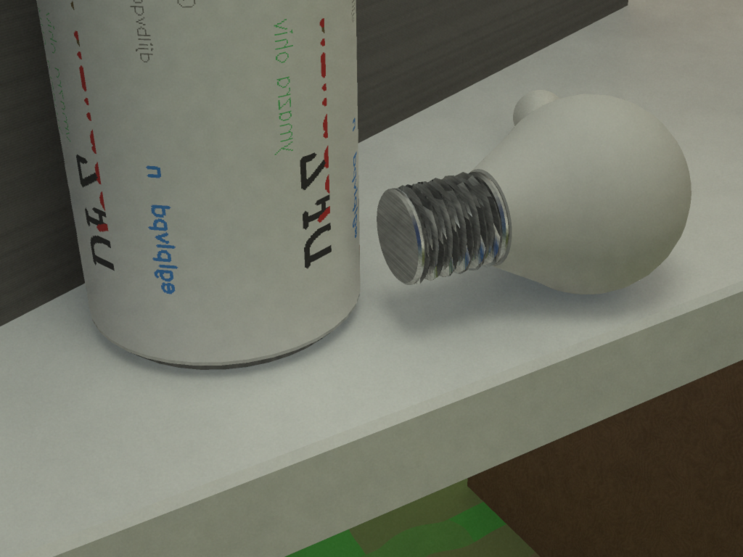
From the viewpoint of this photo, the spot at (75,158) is 9.1 inches away.
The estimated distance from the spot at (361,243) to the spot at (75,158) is 4.1 inches.
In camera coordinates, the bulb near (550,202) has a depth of 9.7 inches.
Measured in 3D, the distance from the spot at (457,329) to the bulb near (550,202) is 1.7 inches.
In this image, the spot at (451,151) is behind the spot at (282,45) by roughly 6.4 inches.
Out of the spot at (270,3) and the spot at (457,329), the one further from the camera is the spot at (457,329).
